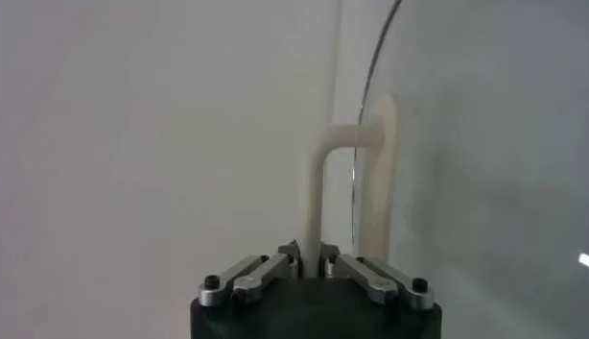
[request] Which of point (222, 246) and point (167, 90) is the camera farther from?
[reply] point (222, 246)
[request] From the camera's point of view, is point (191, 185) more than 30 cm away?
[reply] Yes
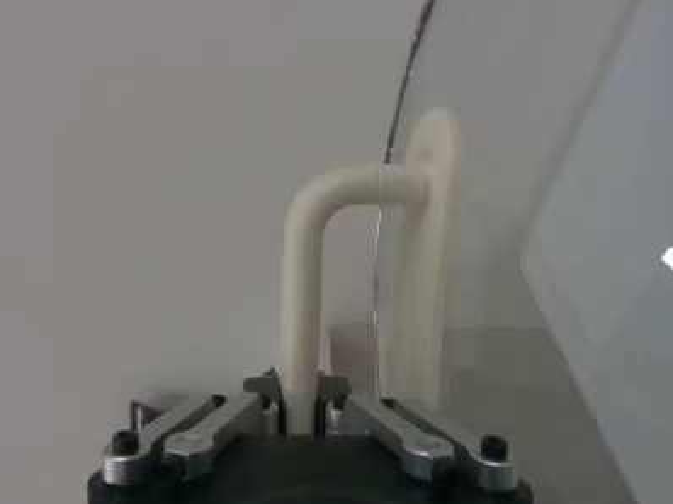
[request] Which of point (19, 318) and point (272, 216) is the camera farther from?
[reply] point (19, 318)
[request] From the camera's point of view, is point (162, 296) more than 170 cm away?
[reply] No
